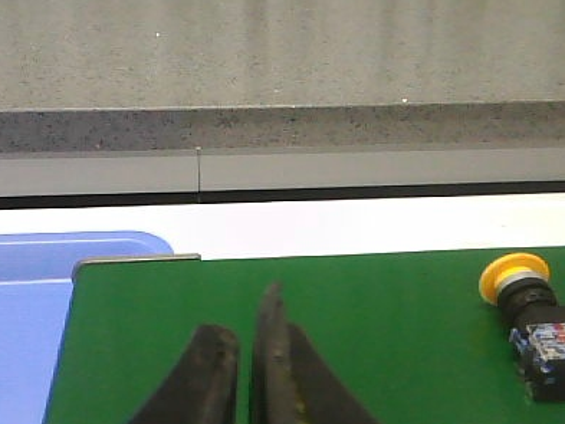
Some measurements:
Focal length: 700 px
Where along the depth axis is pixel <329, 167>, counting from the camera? Its depth is about 24.8 in.
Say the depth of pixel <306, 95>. Somewhere near 24.0 in.
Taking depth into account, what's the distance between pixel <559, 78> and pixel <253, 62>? My estimate is 10.9 in.
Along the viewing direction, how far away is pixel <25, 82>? I'd estimate 24.3 in.
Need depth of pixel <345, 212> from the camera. I'd estimate 24.6 in.
